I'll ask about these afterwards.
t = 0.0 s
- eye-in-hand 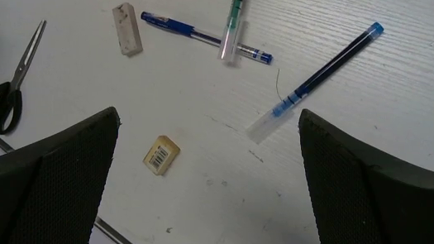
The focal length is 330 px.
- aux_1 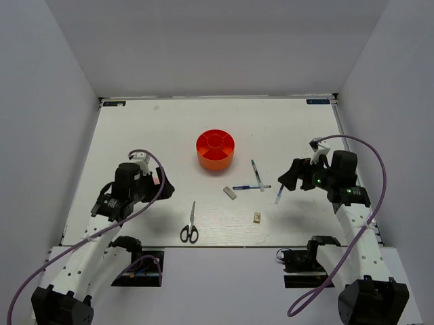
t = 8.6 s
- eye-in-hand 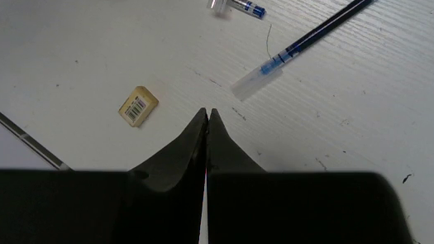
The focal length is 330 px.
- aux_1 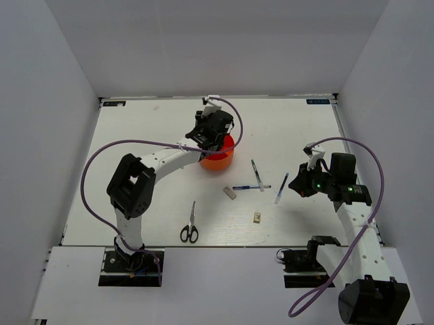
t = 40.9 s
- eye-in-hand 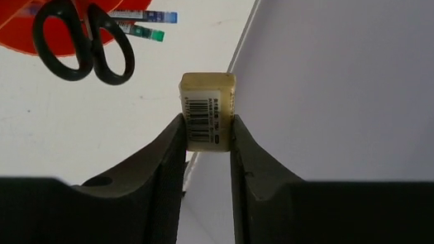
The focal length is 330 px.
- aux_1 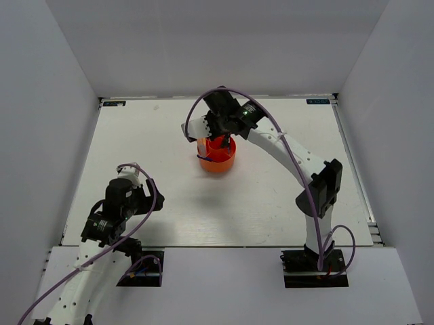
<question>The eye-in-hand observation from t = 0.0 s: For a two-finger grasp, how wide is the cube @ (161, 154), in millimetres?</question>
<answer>around 24 mm</answer>
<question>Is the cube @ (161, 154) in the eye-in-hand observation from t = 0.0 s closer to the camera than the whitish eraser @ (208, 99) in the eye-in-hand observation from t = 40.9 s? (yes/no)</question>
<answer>no</answer>
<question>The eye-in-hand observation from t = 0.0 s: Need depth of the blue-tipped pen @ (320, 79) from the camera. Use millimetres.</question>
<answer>around 267 mm</answer>
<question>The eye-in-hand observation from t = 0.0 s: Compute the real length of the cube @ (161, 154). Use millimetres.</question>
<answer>around 35 mm</answer>
